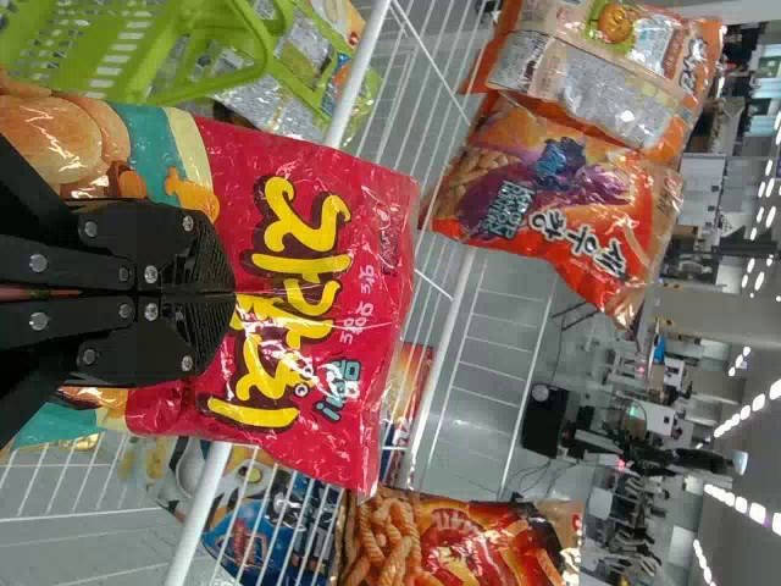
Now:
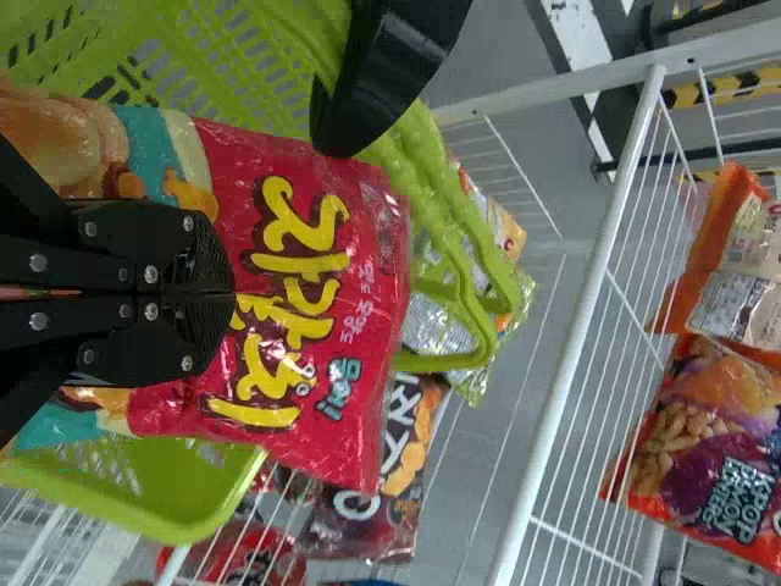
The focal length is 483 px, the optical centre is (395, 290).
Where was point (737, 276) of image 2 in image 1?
[526, 33]
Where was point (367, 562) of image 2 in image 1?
hidden
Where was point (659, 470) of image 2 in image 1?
[455, 198]
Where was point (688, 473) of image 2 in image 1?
[476, 196]
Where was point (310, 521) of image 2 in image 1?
hidden
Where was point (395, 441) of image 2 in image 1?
hidden
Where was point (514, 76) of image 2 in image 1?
out of view
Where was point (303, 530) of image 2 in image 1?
hidden
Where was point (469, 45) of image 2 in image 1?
out of view
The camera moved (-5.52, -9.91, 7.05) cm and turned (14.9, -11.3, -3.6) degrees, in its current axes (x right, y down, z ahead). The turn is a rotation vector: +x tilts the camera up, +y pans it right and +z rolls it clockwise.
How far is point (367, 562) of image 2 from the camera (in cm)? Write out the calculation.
In image 1: hidden, so can't triangulate
Depth by eye ≈ 49.6 cm
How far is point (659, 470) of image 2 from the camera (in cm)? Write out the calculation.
In image 1: (455, 198)
Lens distortion: small
Without the rotation = (455, 198) rotated by (-14.9, 11.3, 3.6) degrees = (556, 331)
Shift in y = 331 − 470 = -139 px
Pixels from centre = 331 − 290 = 41 px
Depth = (focal length × move down − pixels from centre × move ahead) ÷ shift = (483 × (-9.91) − 41 × 7.05) ÷ (-139) = (-4786.53 − 289.05) ÷ (-139) = -5075.58 ÷ (-139) = 36.5 cm
